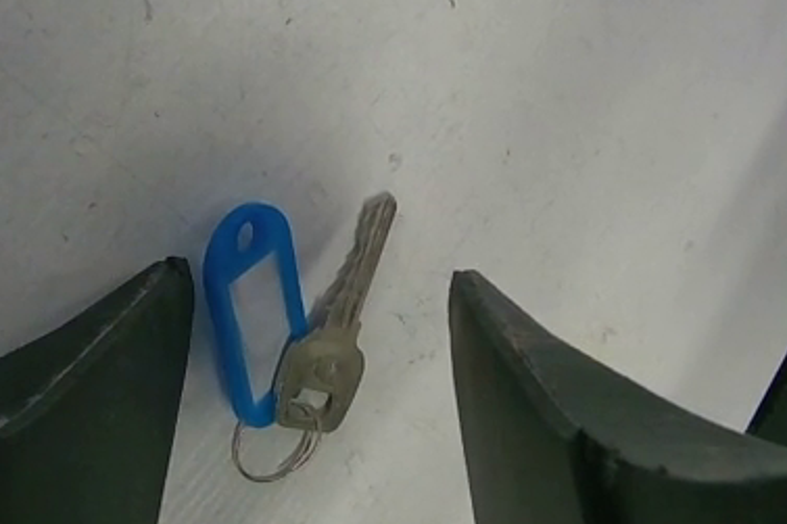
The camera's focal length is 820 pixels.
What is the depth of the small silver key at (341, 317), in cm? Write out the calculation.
Actual size ≈ 5.4 cm
Opposite edges: (297, 429), (391, 194)
Apparent size = sqrt((391 - 297)^2 + (429 - 194)^2) = 253 px
Distance = focal length * actual size / apparent size = 820 * 5.4 / 253 = 17.5 cm
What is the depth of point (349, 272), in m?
0.177
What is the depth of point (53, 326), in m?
0.141
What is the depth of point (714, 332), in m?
0.280
